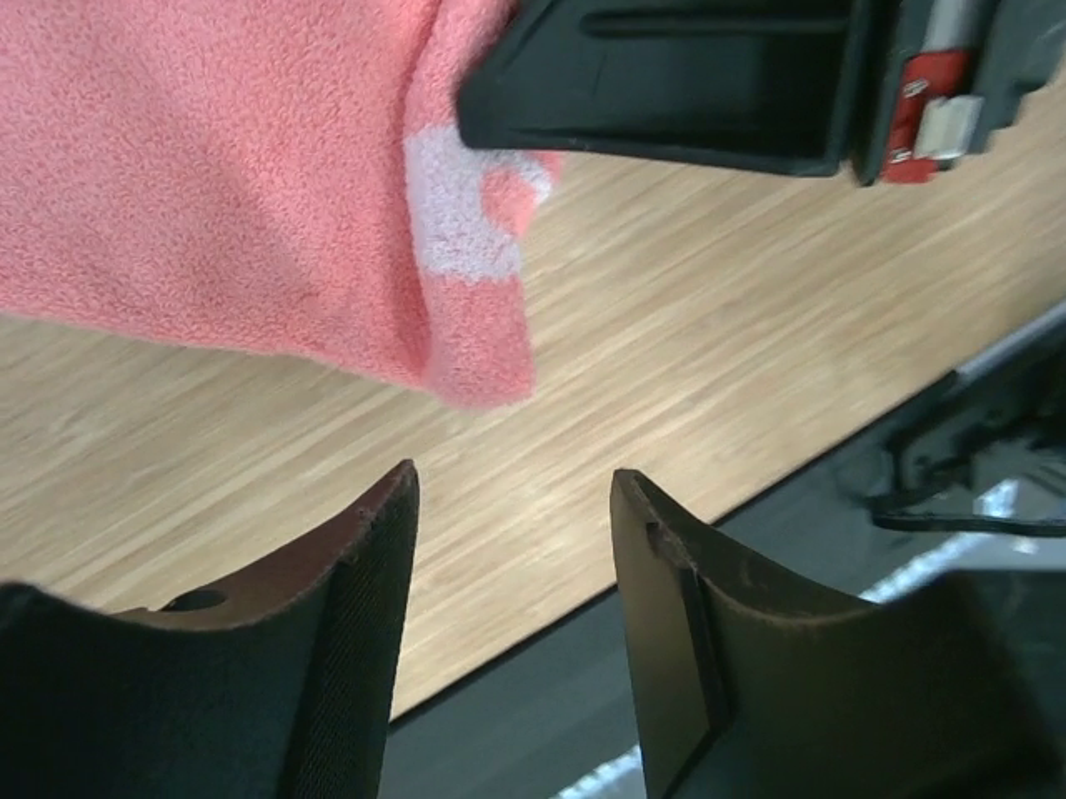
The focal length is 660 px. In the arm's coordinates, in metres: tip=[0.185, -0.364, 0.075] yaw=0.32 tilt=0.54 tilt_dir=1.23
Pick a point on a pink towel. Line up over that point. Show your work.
Pink towel: pixel (235, 173)
Going straight down, the gripper lands at: (450, 376)
Error right in the image ≈ -0.050 m
Error up in the image ≈ 0.064 m
Image right, in the arm's axes = (cos(yaw), sin(yaw)) = (cos(0.32), sin(0.32)) = (0.949, 0.315)
Image up, in the arm's axes = (-sin(yaw), cos(yaw)) = (-0.315, 0.949)
Move = error right * image right + error up * image up = -0.050 * (0.949, 0.315) + 0.064 * (-0.315, 0.949) = (-0.068, 0.045) m
Goal = tip + move = (0.185, -0.364) + (-0.068, 0.045) = (0.117, -0.319) m
Length of the move = sqrt((-0.068)^2 + 0.045^2) = 0.082 m
Already lined up (within 0.02 m)? 0.082 >= 0.02, so no
